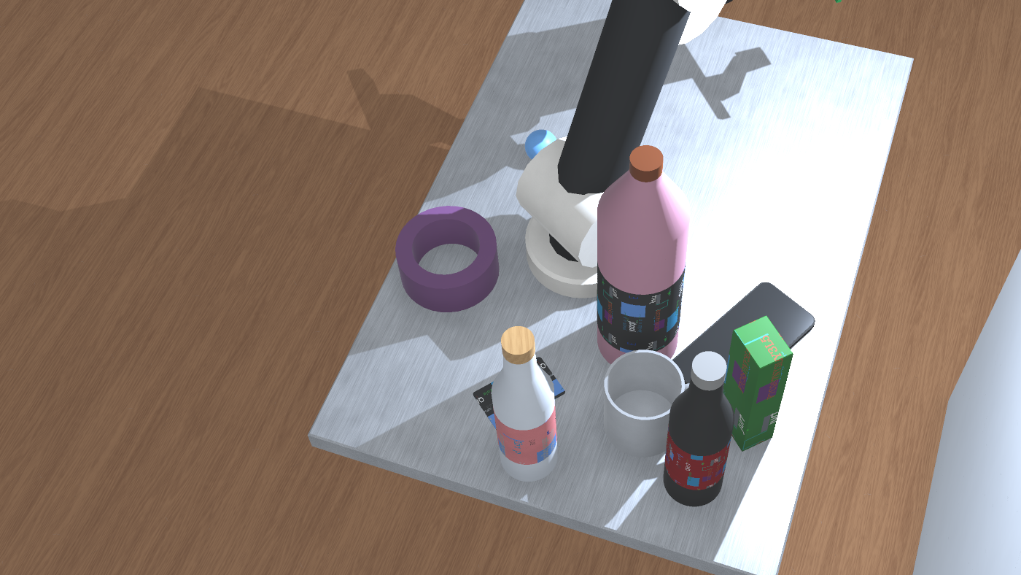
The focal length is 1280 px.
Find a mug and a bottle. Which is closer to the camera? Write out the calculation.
Mug: at (642, 396), depth ≈ 136.0 cm
Bottle: at (524, 409), depth ≈ 119.5 cm
Comparison: 119.5 < 136.0
Closer: bottle
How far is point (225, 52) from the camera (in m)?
2.783
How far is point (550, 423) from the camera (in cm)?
124.1
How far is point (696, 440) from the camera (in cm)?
117.5
